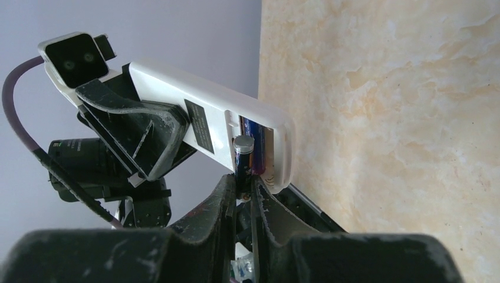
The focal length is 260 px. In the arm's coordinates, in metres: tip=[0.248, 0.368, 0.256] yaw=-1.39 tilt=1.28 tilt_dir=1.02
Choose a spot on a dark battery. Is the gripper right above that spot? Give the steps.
Dark battery: pixel (243, 141)
Where the gripper would land: (479, 149)
Offset right in the image ≈ 0.019 m (as if seen from straight overhead; perspective puts the point's pixel left of the landing spot)
Offset up in the image ≈ 0.025 m
Image right, in the arm's axes = (cos(yaw), sin(yaw)) = (cos(-1.39), sin(-1.39)) = (0.180, -0.984)
Image up, in the arm's axes = (-sin(yaw), cos(yaw)) = (0.984, 0.180)
Move = offset right · image right + offset up · image up = 0.019 · (0.180, -0.984) + 0.025 · (0.984, 0.180) = (0.028, -0.014) m
Goal = tip + move = (0.248, 0.368) + (0.028, -0.014) = (0.276, 0.354) m
Distance to move = √(0.028² + (-0.014)²) = 0.031 m
Lined up (within 0.02 m)? 0.031 ≥ 0.02, so no
